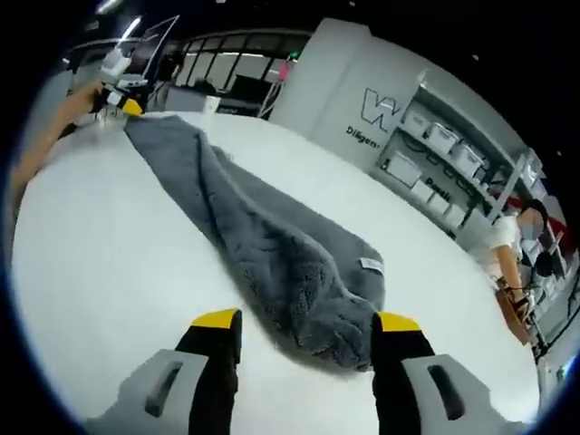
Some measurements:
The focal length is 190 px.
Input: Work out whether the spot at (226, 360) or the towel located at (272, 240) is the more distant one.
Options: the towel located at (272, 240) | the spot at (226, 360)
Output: the towel located at (272, 240)
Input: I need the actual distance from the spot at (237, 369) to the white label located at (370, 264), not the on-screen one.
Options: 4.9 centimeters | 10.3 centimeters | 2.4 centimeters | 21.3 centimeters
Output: 21.3 centimeters
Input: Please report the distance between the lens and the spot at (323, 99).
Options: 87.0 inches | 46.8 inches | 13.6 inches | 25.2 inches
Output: 87.0 inches
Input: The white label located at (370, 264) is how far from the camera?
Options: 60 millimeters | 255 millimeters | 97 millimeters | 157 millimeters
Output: 255 millimeters
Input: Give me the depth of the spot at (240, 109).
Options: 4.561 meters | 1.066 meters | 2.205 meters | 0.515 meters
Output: 2.205 meters
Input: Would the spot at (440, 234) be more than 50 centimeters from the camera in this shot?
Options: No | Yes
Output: Yes
